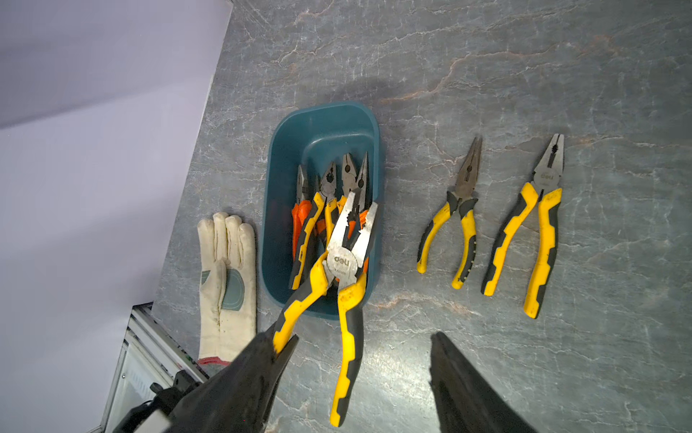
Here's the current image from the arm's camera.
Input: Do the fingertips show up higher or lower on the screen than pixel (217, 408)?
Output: Higher.
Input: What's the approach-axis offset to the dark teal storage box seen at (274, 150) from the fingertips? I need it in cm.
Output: Roughly 27.9 cm.
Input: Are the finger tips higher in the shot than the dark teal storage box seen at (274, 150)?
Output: No.
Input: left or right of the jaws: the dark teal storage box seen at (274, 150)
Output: Left.
